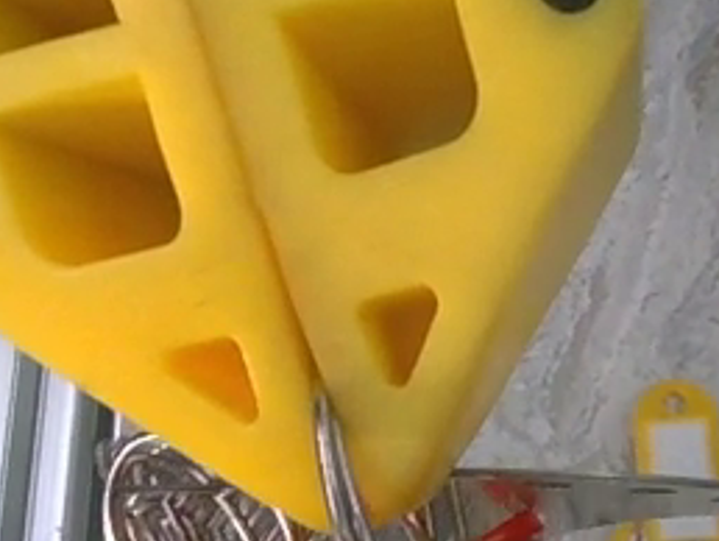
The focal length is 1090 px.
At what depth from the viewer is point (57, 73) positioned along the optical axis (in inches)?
2.63

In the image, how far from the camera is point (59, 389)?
310mm

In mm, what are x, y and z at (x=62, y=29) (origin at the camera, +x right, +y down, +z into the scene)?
(-20, -16, 77)

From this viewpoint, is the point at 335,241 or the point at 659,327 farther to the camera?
the point at 659,327

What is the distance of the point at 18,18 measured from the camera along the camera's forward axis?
73 millimetres

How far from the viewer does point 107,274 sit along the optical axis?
0.228 ft

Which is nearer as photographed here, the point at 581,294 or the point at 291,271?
the point at 291,271

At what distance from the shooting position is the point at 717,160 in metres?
0.299

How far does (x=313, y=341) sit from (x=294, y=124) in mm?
14

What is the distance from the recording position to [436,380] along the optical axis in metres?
0.069

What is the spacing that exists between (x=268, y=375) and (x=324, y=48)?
21mm

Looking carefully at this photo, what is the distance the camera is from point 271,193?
67mm

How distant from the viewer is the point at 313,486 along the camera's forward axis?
0.236ft

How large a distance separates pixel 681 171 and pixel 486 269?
0.820 feet

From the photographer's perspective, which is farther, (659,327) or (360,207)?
(659,327)

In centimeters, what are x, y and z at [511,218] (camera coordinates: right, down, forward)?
(0.9, -0.3, 6.5)

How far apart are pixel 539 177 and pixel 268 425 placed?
0.023 meters

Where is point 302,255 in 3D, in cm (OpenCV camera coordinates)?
(-0.3, -0.1, 6.8)

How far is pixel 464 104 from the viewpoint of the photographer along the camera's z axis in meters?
0.077

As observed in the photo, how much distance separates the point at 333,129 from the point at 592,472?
219 mm
